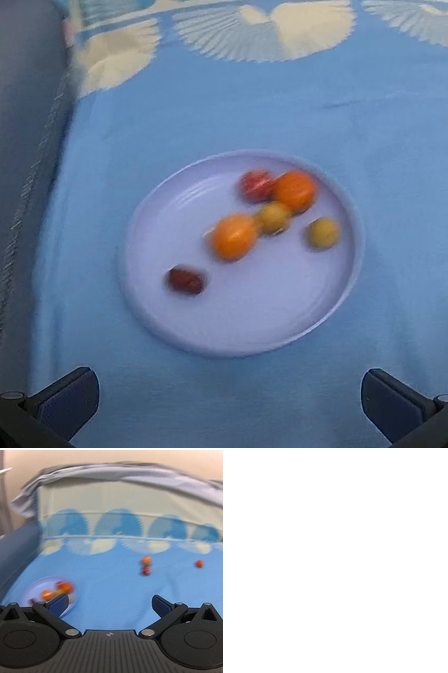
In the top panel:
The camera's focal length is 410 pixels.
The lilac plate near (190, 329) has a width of 20.1 centimetres.
